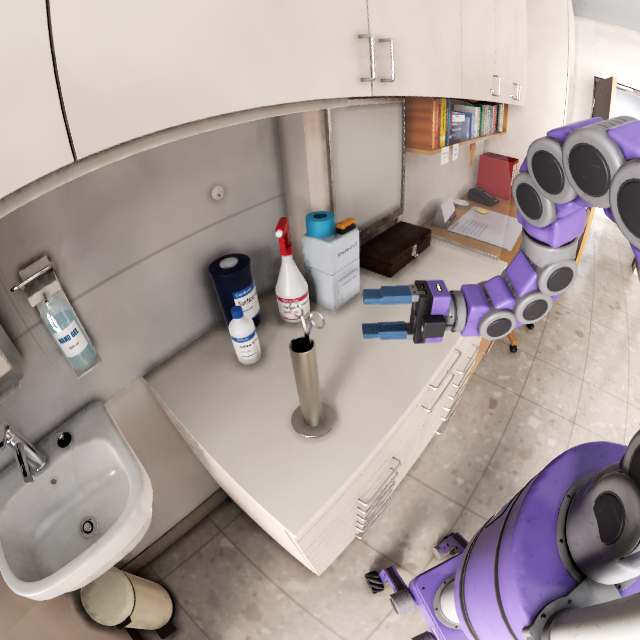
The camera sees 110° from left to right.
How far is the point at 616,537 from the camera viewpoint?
0.183m

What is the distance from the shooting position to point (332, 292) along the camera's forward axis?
3.221 feet

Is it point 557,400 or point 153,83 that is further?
point 557,400

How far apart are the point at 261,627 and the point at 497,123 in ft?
10.371

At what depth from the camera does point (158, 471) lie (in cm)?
103.5

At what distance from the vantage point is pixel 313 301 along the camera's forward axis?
1.071 meters

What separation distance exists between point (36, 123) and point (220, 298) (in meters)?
0.700

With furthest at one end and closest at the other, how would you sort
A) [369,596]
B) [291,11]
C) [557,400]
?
[557,400] > [369,596] > [291,11]

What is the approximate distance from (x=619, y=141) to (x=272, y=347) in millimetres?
875

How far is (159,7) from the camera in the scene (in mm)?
251

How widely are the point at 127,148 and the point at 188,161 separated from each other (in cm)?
39.9

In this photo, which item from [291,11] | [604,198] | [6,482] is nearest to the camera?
[604,198]

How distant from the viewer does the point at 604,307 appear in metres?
2.262

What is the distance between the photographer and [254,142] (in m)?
0.844

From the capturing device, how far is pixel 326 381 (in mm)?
814

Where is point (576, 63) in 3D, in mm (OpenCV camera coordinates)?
(2645, -2645, 1958)

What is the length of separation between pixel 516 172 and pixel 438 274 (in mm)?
1896

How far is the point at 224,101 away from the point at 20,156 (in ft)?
0.942

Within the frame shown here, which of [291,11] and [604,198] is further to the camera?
[291,11]

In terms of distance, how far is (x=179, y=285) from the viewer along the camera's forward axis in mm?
856

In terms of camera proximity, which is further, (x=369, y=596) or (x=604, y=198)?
(x=369, y=596)

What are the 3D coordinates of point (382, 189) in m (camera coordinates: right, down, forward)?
(0.244, -0.509, 1.216)

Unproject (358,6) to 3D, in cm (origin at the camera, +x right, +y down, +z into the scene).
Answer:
(7.9, -64.1, 46.4)
